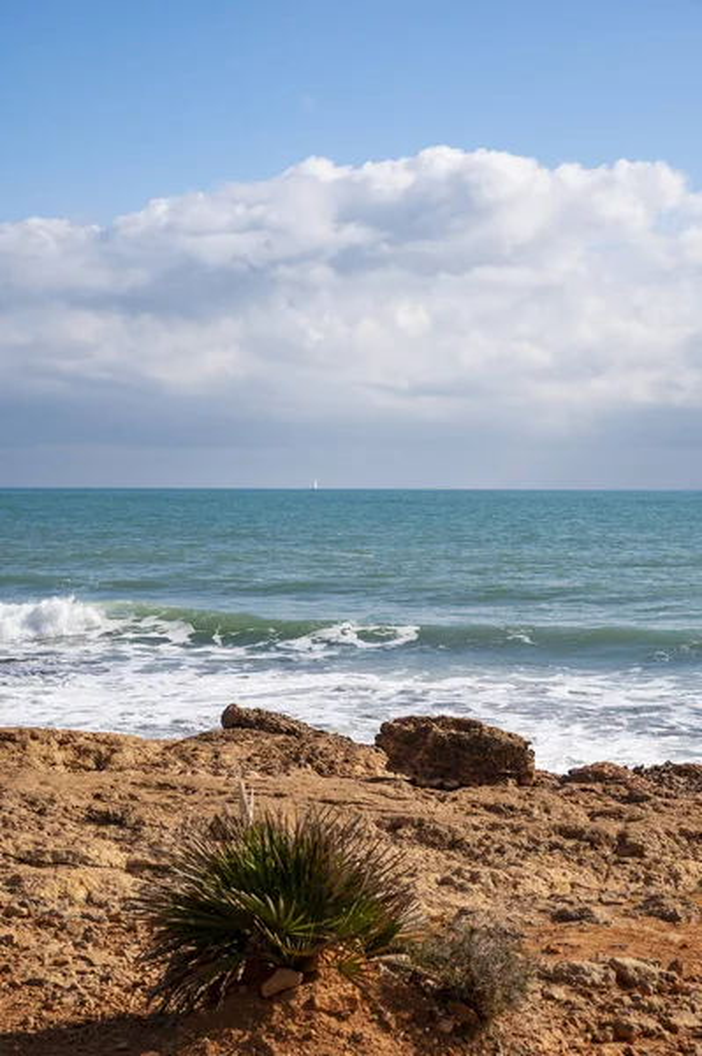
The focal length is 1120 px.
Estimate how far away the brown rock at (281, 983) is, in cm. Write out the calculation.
Edge pixels: (260, 991), (303, 974)
Actual size ~ 18.4 cm
Size in the image = sqrt((303 - 260)**2 + (991 - 974)**2) = 46 px
Distance = focal length * actual size / size in the image = 1120 * 18.4 / 46 = 448.0 cm
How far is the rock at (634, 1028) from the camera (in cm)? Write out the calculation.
Edge pixels: (614, 1035), (661, 1028)
Actual size ~ 21.0 cm
Size in the image = sqrt((661 - 614)**2 + (1035 - 1028)**2) = 48 px
Distance = focal length * actual size / size in the image = 1120 * 21.0 / 48 = 490.0 cm
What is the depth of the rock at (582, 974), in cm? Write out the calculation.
Edge pixels: (540, 973), (614, 975)
Actual size ~ 34.8 cm
Size in the image = sqrt((614 - 540)**2 + (975 - 973)**2) = 74 px
Distance = focal length * actual size / size in the image = 1120 * 34.8 / 74 = 526.7 cm
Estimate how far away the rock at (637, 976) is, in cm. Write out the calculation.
Edge pixels: (609, 966), (660, 975)
Actual size ~ 24.8 cm
Size in the image = sqrt((660 - 609)**2 + (975 - 966)**2) = 52 px
Distance = focal length * actual size / size in the image = 1120 * 24.8 / 52 = 534.2 cm
